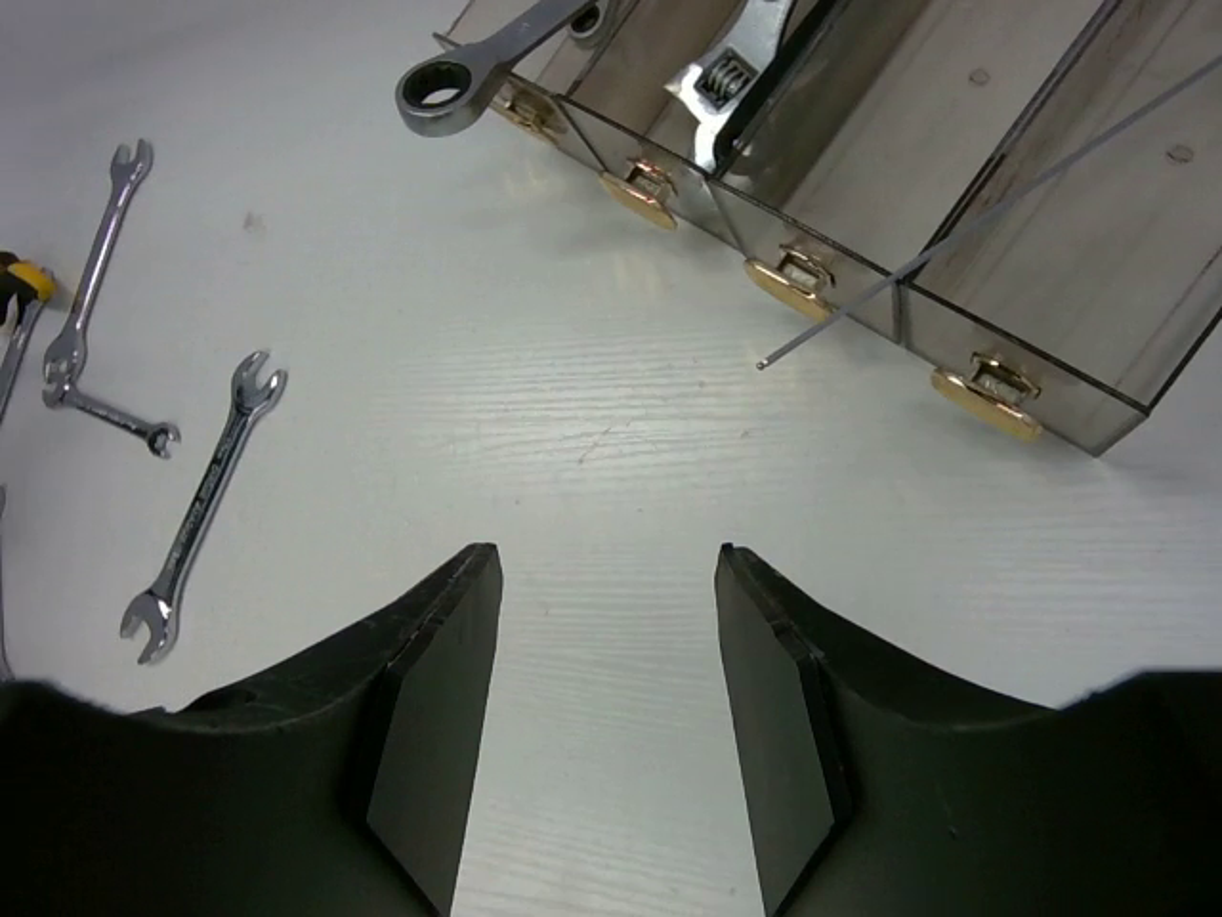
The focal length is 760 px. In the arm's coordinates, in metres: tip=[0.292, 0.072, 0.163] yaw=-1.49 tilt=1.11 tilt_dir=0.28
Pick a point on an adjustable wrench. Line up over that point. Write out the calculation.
Adjustable wrench: at (736, 73)
Where the gripper would land: (762, 592)
Offset right in the picture ≈ 0.004 m
Offset up in the picture ≈ 0.215 m
Picture right, in the arm's axes = (cos(yaw), sin(yaw)) = (cos(-1.49), sin(-1.49)) = (0.081, -0.997)
Picture up, in the arm's axes = (-sin(yaw), cos(yaw)) = (0.997, 0.081)
Move = offset right * picture right + offset up * picture up = 0.004 * (0.081, -0.997) + 0.215 * (0.997, 0.081) = (0.215, 0.013) m
New position = tip + move = (0.292, 0.072) + (0.215, 0.013) = (0.507, 0.085) m
Length of the move = sqrt(0.215^2 + 0.013^2) = 0.215 m
Already lined up (within 0.02 m)? 0.215 >= 0.02, so no
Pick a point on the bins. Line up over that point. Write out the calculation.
Bins: at (1070, 230)
Where the gripper would land: (762, 592)
Offset right in the picture ≈ 0.122 m
Offset up in the picture ≈ 0.132 m
Picture right, in the arm's axes = (cos(yaw), sin(yaw)) = (cos(-1.49), sin(-1.49)) = (0.081, -0.997)
Picture up, in the arm's axes = (-sin(yaw), cos(yaw)) = (0.997, 0.081)
Move = offset right * picture right + offset up * picture up = 0.122 * (0.081, -0.997) + 0.132 * (0.997, 0.081) = (0.141, -0.111) m
New position = tip + move = (0.292, 0.072) + (0.141, -0.111) = (0.433, -0.039) m
Length of the move = sqrt(0.141^2 + (-0.111)^2) = 0.179 m
Already lined up (within 0.02 m)? 0.179 >= 0.02, so no
